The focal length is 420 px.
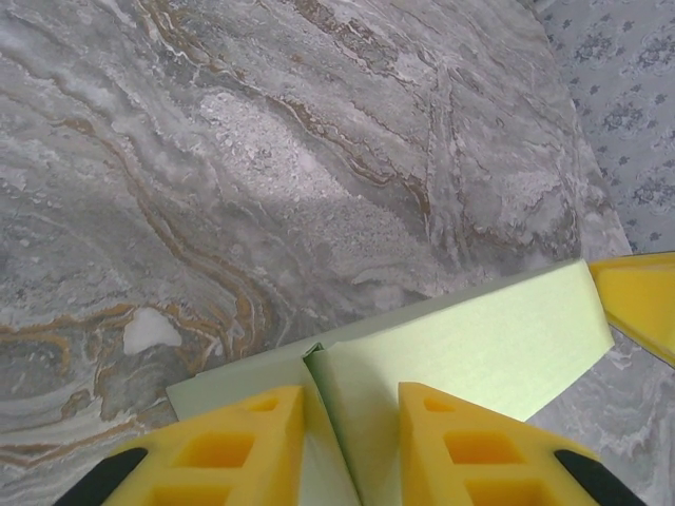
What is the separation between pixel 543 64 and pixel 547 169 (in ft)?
0.635

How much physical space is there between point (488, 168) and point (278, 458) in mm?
352

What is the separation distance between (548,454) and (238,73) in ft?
0.763

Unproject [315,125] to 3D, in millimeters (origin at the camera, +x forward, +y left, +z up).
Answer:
(255, 17, 79)

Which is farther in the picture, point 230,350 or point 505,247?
point 505,247

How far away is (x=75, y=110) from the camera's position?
17.3 cm

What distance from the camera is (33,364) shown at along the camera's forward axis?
5.49 inches

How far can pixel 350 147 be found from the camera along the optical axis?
0.268 m

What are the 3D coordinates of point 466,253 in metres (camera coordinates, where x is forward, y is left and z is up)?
(0.310, -0.093, 0.000)

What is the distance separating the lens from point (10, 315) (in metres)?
0.140

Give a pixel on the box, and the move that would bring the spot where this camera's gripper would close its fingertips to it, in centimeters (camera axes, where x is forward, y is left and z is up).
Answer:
(475, 343), offset (2.6, -3.7, 0.9)

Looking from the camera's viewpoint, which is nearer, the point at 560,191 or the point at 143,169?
the point at 143,169

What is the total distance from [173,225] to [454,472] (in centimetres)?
16.1

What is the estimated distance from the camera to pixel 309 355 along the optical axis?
0.092 m

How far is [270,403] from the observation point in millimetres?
81

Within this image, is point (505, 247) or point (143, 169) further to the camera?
point (505, 247)

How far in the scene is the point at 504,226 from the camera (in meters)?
0.356

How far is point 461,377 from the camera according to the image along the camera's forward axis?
112 millimetres
